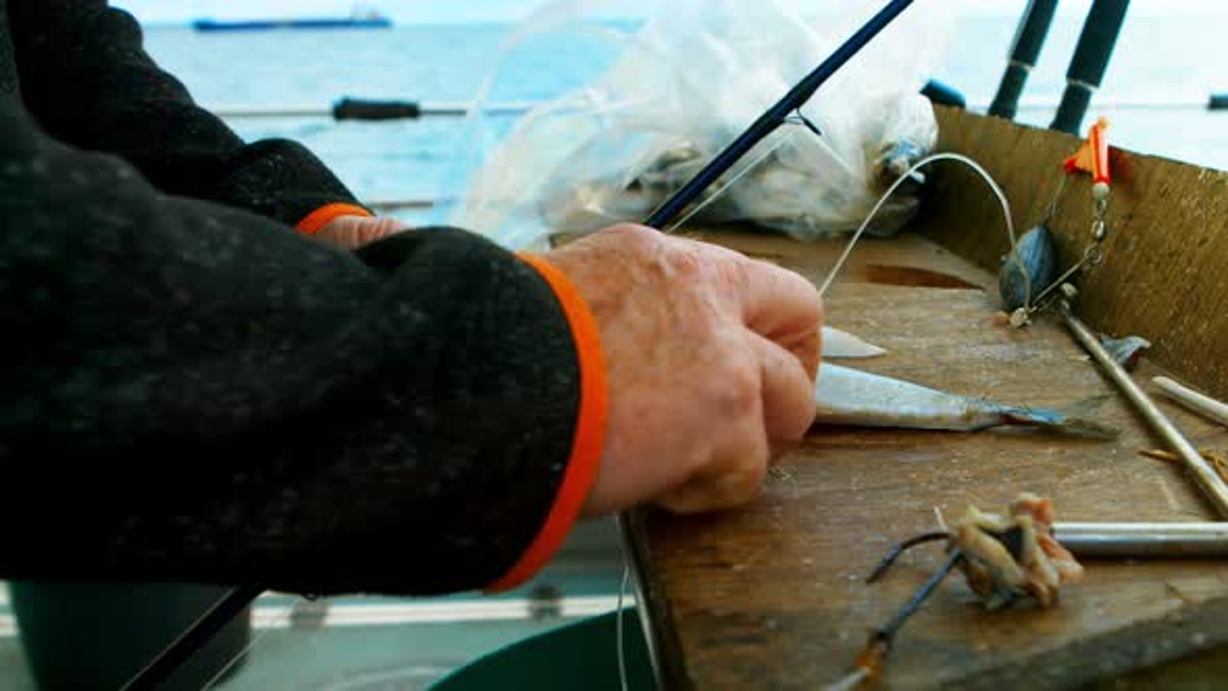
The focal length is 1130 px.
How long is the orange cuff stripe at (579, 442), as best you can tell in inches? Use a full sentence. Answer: The true length of the orange cuff stripe at (579, 442), not its pixel size, is 3.7 inches.
